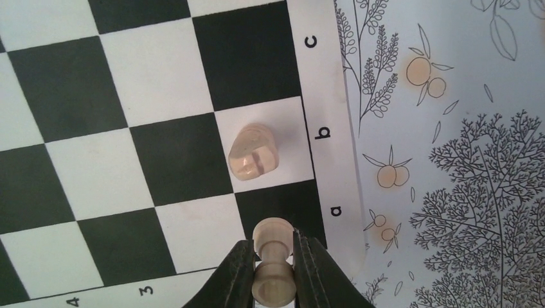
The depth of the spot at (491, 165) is 12.7 cm.
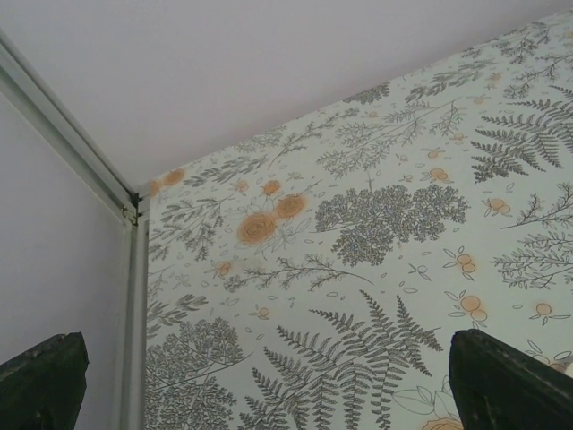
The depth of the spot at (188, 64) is 42.5 cm.
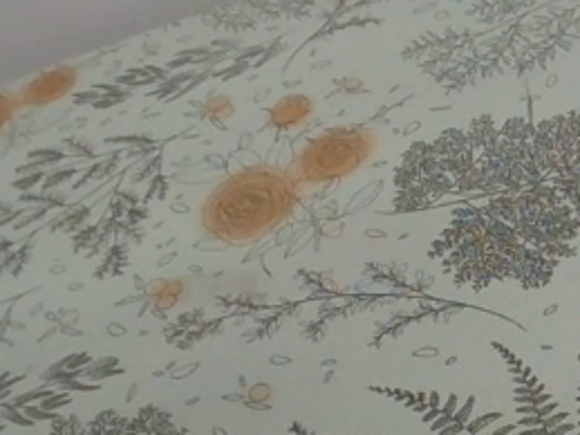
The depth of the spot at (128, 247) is 40.0 cm.
